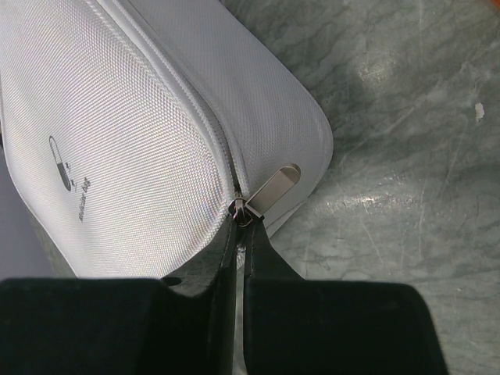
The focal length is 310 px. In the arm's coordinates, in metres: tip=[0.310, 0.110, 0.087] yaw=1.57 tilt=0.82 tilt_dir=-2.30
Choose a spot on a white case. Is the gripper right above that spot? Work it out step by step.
White case: pixel (146, 107)
Spot straight below the gripper: (278, 205)
Gap right in the image ≈ -0.036 m
Gap up in the image ≈ 0.055 m
Image right, in the arm's axes = (cos(yaw), sin(yaw)) = (cos(1.57), sin(1.57)) = (0.001, 1.000)
Image up, in the arm's axes = (-sin(yaw), cos(yaw)) = (-1.000, 0.001)
Move = gap right × image right + gap up × image up = -0.036 × (0.001, 1.000) + 0.055 × (-1.000, 0.001) = (-0.055, -0.036) m
Goal = tip + move = (0.310, 0.110) + (-0.055, -0.036) = (0.255, 0.074) m
Length of the move = √((-0.055)² + (-0.036)²) = 0.066 m
Lined up (within 0.02 m)? 0.066 ≥ 0.02, so no
